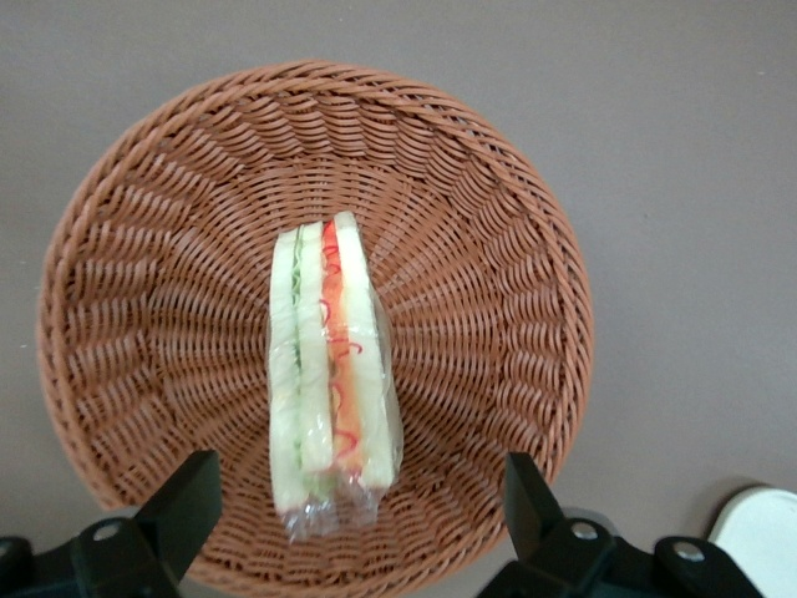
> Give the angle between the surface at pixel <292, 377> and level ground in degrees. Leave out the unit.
32
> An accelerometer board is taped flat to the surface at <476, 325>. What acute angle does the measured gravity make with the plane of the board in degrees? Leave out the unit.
85
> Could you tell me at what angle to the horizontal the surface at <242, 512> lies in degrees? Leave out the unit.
50
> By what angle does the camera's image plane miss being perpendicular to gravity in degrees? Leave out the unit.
6
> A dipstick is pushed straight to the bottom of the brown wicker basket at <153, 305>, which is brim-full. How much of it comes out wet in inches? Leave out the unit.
1.9
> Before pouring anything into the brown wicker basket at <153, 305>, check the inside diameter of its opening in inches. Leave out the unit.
10.7
